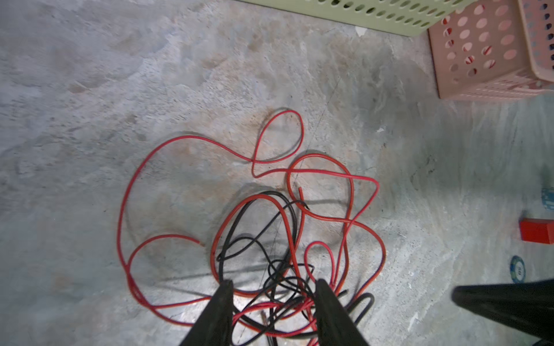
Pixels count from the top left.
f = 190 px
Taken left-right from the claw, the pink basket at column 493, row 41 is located 24.0 cm to the right.
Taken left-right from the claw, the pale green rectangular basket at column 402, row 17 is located 14.2 cm to the right.
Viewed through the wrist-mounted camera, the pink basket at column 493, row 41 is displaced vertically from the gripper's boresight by 11.6 cm up.
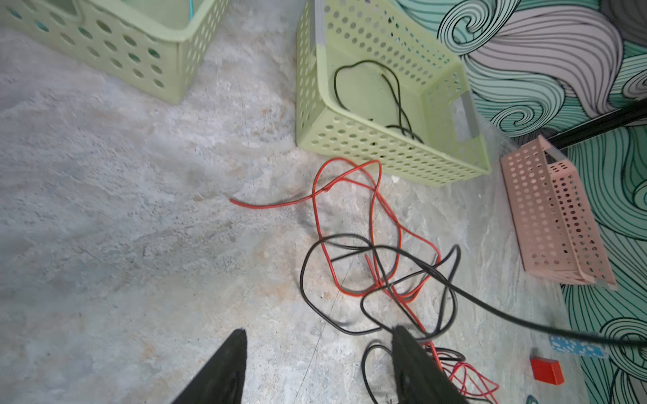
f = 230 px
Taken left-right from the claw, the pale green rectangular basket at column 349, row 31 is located 4.6 cm to the right.
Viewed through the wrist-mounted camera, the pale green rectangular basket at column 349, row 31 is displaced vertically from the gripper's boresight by 15.4 cm up.
